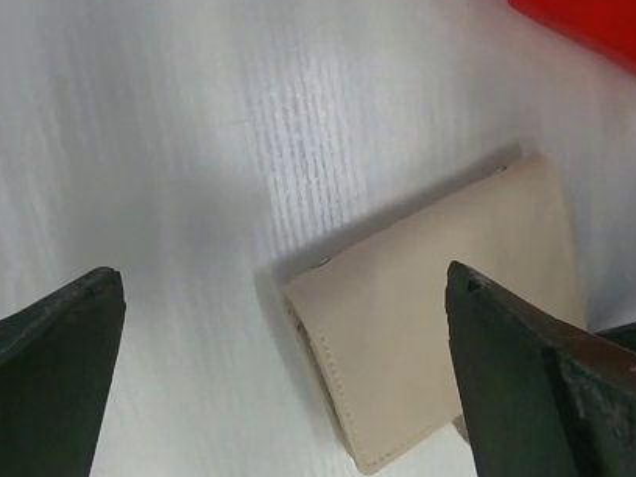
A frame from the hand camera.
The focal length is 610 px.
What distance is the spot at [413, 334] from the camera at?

21cm

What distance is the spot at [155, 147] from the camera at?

17cm

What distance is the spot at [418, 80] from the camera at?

20cm

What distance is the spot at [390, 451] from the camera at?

21cm

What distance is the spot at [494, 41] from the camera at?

21cm

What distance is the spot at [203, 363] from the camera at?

20cm

